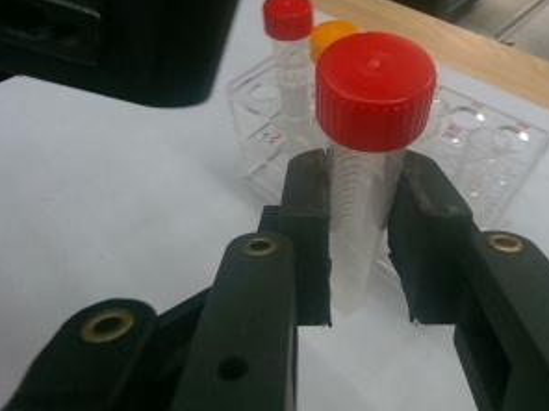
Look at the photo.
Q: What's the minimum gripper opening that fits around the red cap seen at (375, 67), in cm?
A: 1.7
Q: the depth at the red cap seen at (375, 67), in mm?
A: 62
